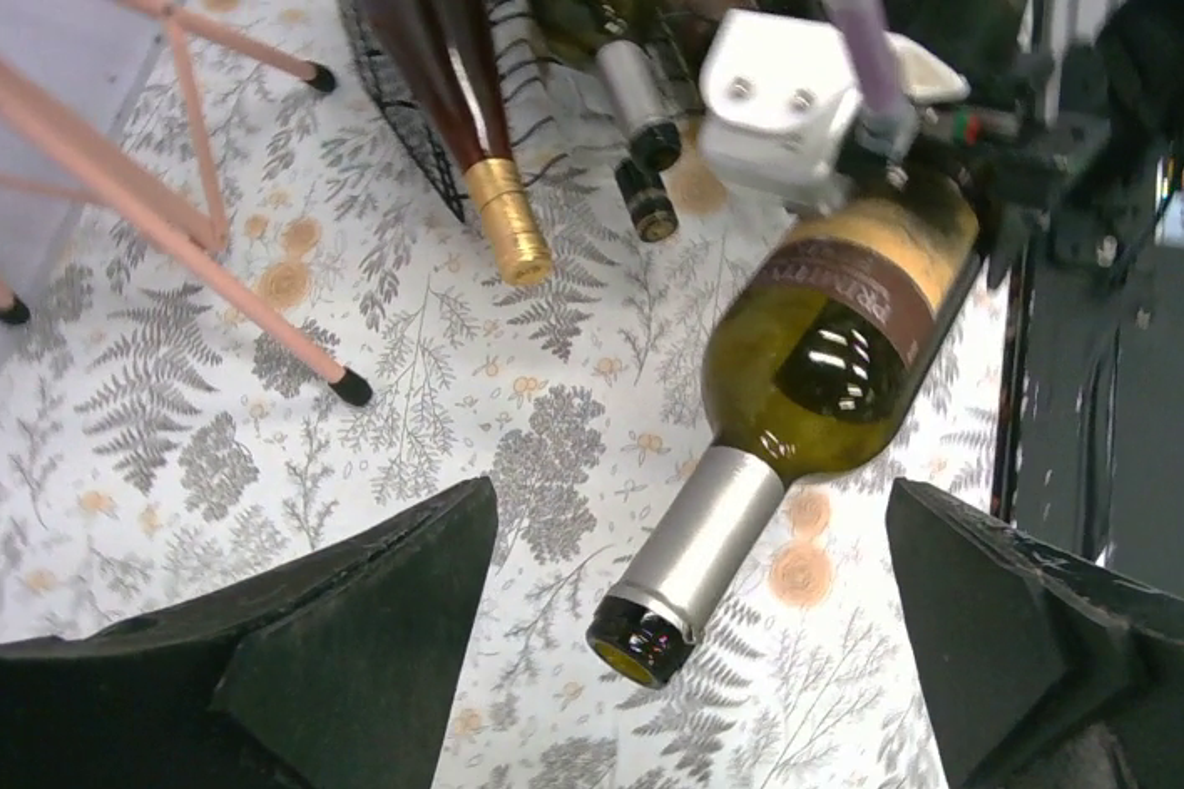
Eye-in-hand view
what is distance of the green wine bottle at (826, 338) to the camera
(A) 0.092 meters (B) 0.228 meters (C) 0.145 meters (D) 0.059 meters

(B) 0.228 meters

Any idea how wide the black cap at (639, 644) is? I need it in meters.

0.026 meters.

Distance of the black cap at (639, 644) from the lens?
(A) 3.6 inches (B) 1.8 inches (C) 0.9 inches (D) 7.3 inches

(D) 7.3 inches

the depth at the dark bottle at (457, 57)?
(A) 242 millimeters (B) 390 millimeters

(B) 390 millimeters

